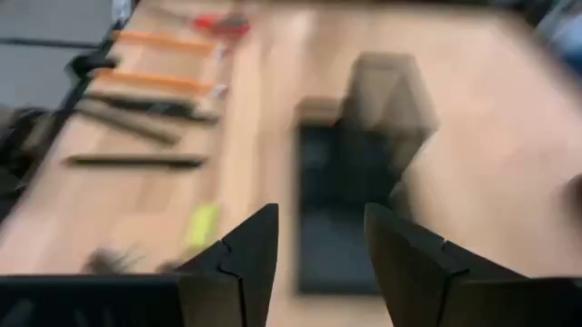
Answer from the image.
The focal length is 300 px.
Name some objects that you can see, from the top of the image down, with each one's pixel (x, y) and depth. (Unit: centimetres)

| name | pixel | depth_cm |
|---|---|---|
| red tool | [231, 25] | 46.7 |
| orange-handled tool | [162, 41] | 43.9 |
| orange-handled tool | [166, 83] | 38.7 |
| dark metal tool | [185, 110] | 36.1 |
| dark metal tool | [112, 120] | 34.1 |
| dark metal tool | [110, 161] | 30.9 |
| yellow-green marker | [202, 222] | 27.5 |

